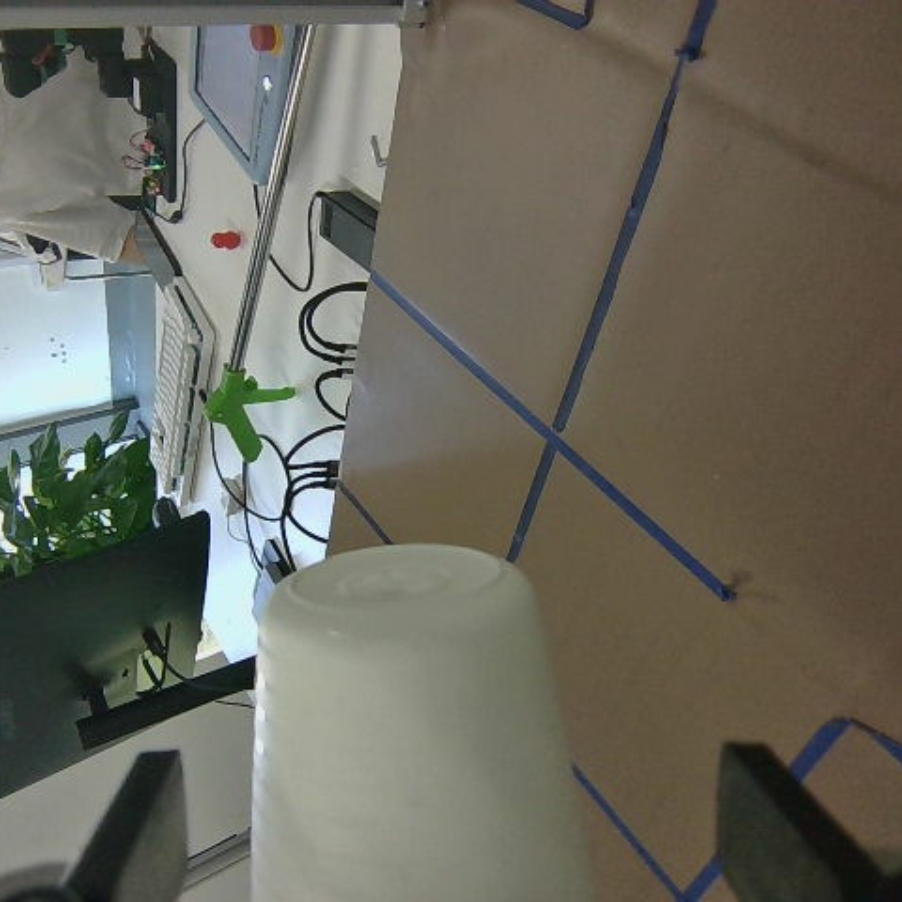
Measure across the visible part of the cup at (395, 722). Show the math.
Real size ≈ 6.0 cm
Opposite edges: (254, 722), (562, 722)
Size in pixels = 562 − 254 = 308 px
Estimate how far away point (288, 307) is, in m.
1.04
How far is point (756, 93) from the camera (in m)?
0.42
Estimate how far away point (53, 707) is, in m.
1.14
